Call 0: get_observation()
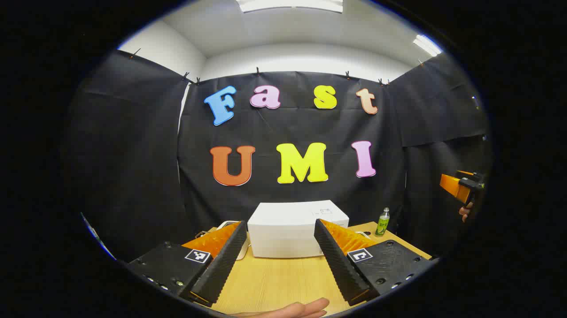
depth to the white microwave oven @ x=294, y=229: 47.9cm
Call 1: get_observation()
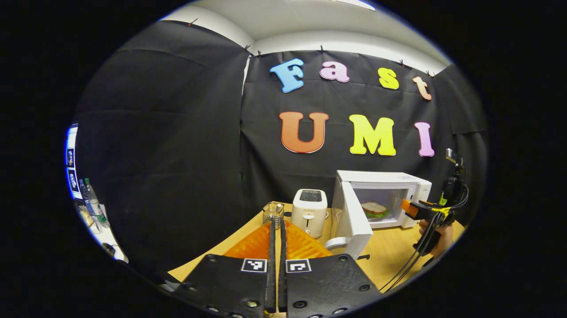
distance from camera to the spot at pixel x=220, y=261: 6.0cm
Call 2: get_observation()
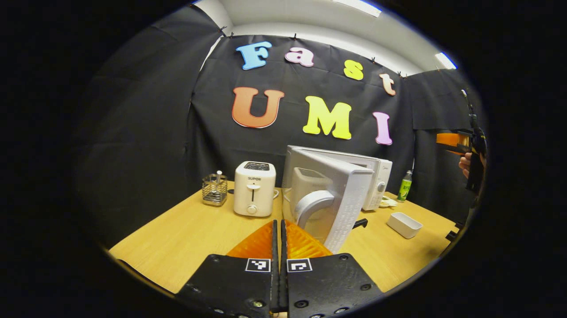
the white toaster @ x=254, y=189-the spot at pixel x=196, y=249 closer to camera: the spot at pixel x=196, y=249
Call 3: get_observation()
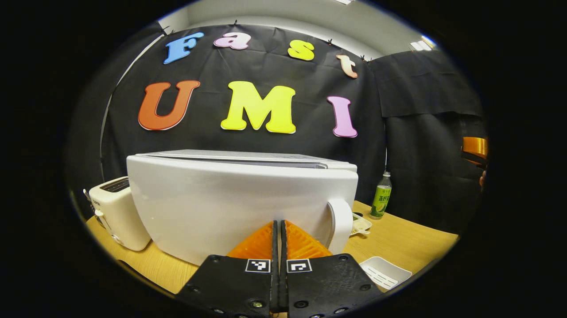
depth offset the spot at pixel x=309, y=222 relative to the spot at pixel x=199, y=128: -36.4cm
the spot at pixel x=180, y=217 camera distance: 12.6cm
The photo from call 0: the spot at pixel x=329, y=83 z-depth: 96.7cm
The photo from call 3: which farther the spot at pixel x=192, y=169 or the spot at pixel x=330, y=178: the spot at pixel x=330, y=178
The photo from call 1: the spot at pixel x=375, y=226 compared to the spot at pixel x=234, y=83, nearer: the spot at pixel x=375, y=226
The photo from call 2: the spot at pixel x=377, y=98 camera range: 85.4cm
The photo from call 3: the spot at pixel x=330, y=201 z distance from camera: 14.9cm
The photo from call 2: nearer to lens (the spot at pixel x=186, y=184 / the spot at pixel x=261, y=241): the spot at pixel x=261, y=241
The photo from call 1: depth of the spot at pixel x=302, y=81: 86.1cm
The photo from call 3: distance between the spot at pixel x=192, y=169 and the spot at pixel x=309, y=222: 14.5cm
